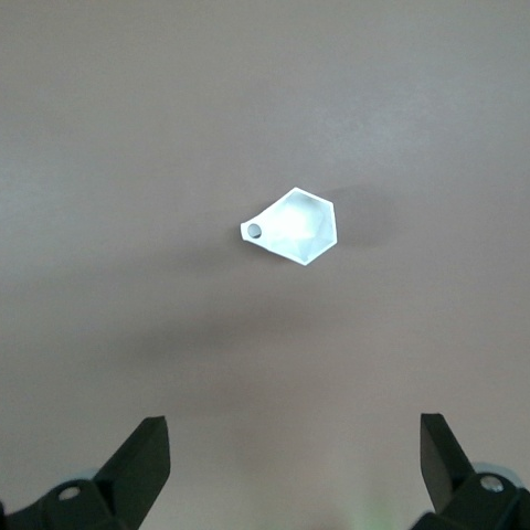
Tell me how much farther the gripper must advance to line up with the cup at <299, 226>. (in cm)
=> Still 38.3 cm.
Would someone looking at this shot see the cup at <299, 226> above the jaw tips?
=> Yes.
